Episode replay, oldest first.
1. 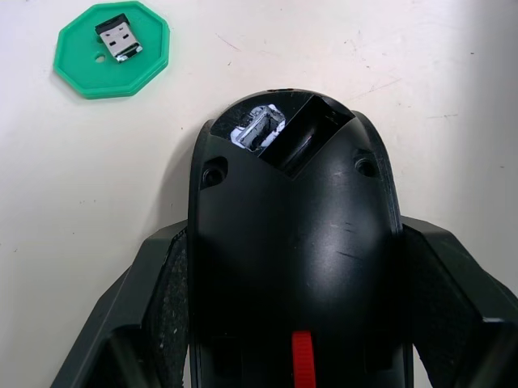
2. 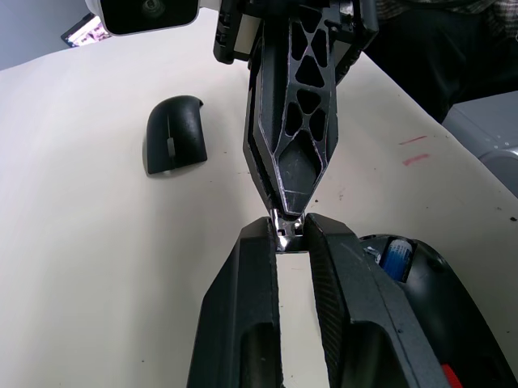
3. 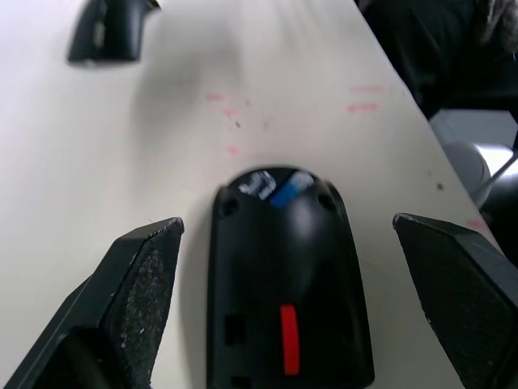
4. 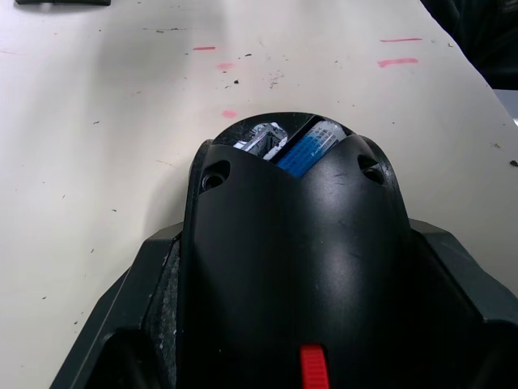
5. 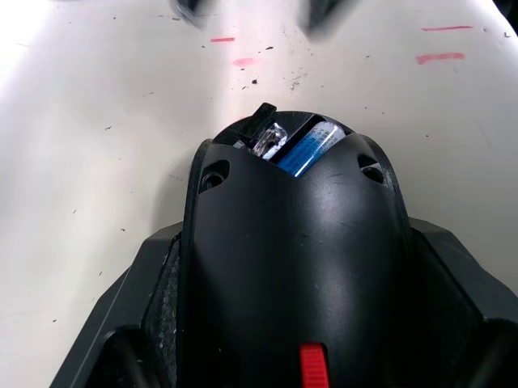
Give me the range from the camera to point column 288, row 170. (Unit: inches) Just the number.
3.4

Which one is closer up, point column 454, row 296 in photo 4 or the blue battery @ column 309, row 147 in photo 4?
point column 454, row 296 in photo 4

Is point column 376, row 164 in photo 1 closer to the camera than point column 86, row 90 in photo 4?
yes

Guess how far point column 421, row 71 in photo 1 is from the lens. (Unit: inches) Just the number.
5.1

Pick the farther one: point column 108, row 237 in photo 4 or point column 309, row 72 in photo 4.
point column 309, row 72 in photo 4

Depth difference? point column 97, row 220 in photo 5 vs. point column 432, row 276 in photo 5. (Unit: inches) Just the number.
1.7

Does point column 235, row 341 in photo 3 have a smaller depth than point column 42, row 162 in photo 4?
yes

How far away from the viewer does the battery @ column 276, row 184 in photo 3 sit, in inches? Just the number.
5.8

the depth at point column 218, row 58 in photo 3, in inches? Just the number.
10.0

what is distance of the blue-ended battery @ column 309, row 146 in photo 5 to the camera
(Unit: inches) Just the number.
3.7

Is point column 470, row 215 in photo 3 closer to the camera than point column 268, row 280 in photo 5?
no

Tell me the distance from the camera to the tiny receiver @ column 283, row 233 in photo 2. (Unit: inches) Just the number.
3.8

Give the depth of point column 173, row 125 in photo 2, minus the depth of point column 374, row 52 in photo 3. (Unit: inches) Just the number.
2.3

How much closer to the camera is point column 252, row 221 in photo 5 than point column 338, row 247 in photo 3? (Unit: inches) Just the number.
2.0

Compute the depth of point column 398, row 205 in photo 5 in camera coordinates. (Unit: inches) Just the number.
3.4

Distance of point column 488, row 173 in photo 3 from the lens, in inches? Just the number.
12.1

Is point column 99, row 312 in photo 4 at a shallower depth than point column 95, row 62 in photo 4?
yes

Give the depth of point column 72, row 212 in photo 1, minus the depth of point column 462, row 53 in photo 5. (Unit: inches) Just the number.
-1.3

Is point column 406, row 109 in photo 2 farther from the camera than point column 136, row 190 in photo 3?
yes

